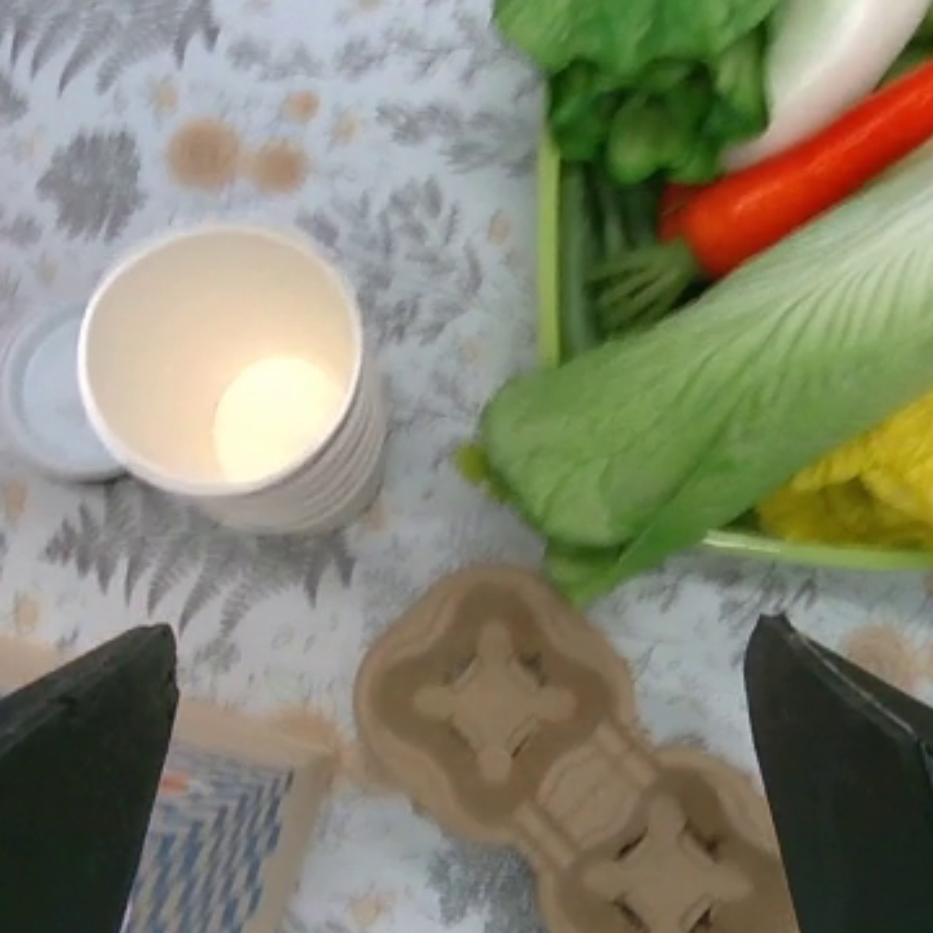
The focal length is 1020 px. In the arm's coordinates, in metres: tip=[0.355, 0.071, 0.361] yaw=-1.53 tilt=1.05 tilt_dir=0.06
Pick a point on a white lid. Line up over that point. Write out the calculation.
White lid: at (45, 421)
Where the gripper would land: (492, 685)
Gap right in the image ~ -0.214 m
Gap up in the image ~ 0.125 m
Image right, in the arm's axes = (cos(yaw), sin(yaw)) = (cos(-1.53), sin(-1.53)) = (0.041, -0.999)
Image up, in the arm's axes = (-sin(yaw), cos(yaw)) = (0.999, 0.041)
Move = gap right * image right + gap up * image up = -0.214 * (0.041, -0.999) + 0.125 * (0.999, 0.041) = (0.116, 0.219) m
Target = tip + move = (0.355, 0.071) + (0.116, 0.219) = (0.471, 0.290) m
Distance to move = sqrt(0.116**2 + 0.219**2) = 0.248 m
Lined up to begin with (within 0.02 m)? 0.248 >= 0.02, so no
